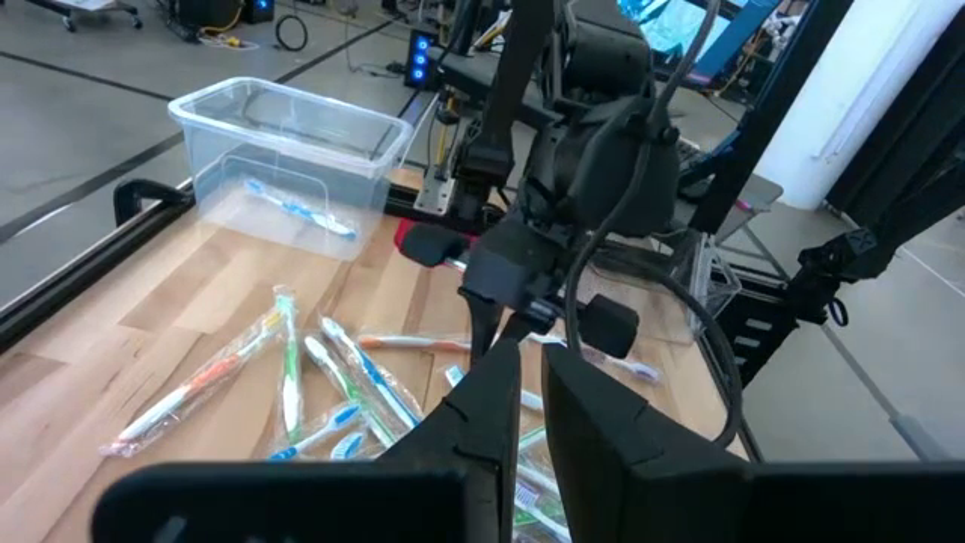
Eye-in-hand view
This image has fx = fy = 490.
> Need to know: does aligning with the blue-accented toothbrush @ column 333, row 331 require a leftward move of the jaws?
Yep
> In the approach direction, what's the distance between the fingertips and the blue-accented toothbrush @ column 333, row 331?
I'd say 36.4 cm.
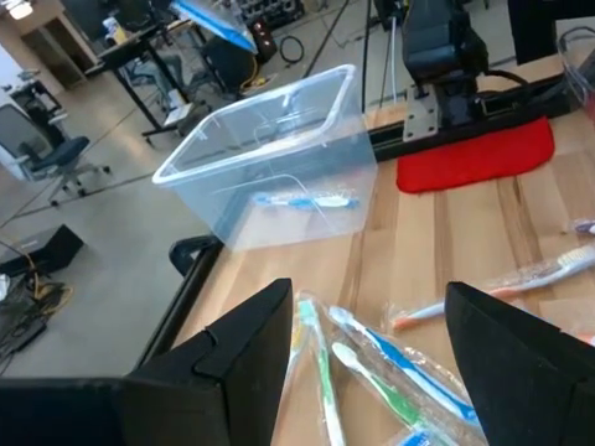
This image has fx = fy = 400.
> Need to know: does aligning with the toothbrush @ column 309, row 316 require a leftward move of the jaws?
Yep
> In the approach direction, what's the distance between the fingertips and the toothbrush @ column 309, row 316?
I'd say 26.5 cm.
